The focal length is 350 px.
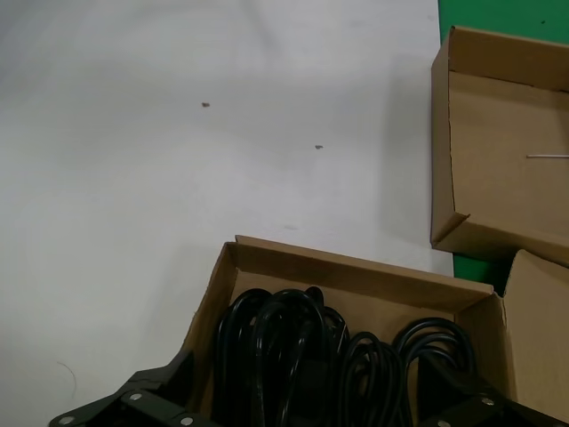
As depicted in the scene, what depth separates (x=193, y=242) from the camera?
290mm

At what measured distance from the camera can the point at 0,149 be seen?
32.6 cm

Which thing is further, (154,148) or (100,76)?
(100,76)

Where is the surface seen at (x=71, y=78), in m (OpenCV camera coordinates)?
(-0.234, -0.149, 0.375)

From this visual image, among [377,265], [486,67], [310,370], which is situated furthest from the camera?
[486,67]

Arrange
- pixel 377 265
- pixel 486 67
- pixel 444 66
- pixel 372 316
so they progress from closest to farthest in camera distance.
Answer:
pixel 377 265, pixel 372 316, pixel 444 66, pixel 486 67

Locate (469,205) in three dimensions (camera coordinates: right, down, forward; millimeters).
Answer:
(169, -10, 319)

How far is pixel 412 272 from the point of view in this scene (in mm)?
228

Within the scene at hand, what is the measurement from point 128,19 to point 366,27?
29.9cm

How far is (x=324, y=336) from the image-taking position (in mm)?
208

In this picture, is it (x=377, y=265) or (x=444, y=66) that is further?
(x=444, y=66)

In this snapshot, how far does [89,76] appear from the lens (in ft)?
1.24

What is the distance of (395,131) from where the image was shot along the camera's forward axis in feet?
1.17

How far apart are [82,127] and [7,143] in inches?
2.66

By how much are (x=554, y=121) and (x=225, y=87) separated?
359 mm

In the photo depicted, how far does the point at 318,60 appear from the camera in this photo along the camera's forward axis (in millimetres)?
404

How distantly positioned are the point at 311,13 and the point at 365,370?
1.394ft

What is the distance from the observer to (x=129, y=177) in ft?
1.04

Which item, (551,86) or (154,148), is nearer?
(154,148)

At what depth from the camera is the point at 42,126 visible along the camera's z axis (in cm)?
34.1

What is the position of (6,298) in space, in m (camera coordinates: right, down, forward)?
(-0.212, 0.063, 0.261)

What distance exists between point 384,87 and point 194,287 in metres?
0.29

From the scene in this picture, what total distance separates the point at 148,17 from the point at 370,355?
45.9 cm
